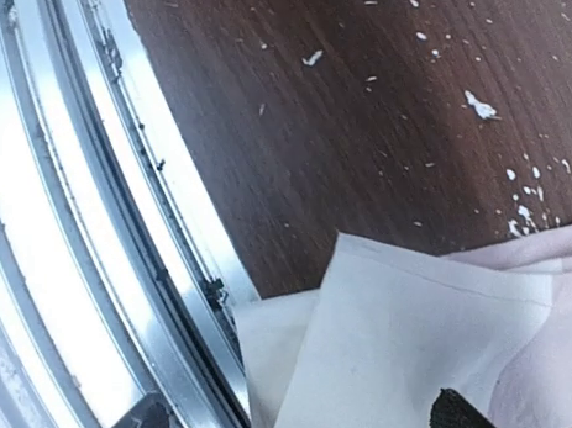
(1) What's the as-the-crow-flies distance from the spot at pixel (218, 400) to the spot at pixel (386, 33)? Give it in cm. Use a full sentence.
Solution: The vector from the spot at pixel (218, 400) to the spot at pixel (386, 33) has a length of 15.2 centimeters.
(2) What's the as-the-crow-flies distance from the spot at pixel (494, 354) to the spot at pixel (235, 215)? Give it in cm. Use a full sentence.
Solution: The vector from the spot at pixel (494, 354) to the spot at pixel (235, 215) has a length of 9.8 centimeters.
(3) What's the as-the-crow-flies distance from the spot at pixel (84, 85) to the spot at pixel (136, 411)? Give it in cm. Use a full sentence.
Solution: The vector from the spot at pixel (84, 85) to the spot at pixel (136, 411) has a length of 12.3 centimeters.
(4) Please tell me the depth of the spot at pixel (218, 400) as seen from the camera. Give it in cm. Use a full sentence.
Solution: The spot at pixel (218, 400) is at a depth of 15.1 centimeters.
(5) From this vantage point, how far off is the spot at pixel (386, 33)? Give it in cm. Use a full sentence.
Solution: Along the camera's viewing axis, the spot at pixel (386, 33) is 14.2 centimeters out.
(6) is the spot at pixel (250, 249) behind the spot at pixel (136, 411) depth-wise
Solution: yep
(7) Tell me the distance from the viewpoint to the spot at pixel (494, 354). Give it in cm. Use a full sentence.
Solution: Measured from the camera, the spot at pixel (494, 354) is 12.2 centimeters away.
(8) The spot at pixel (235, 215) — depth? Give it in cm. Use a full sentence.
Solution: The spot at pixel (235, 215) lies at roughly 13.6 centimeters from the camera.
